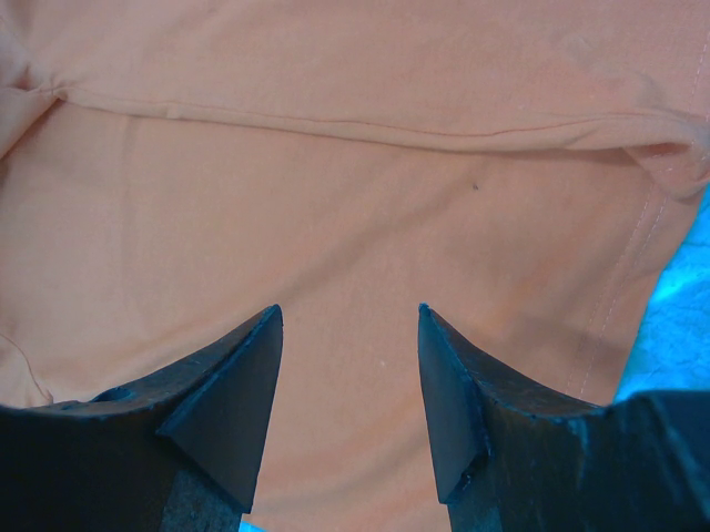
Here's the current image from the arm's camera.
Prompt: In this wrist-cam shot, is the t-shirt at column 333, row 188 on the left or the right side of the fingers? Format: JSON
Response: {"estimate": "left"}

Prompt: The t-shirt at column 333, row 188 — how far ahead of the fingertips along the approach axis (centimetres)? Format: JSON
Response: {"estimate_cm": 10.0}

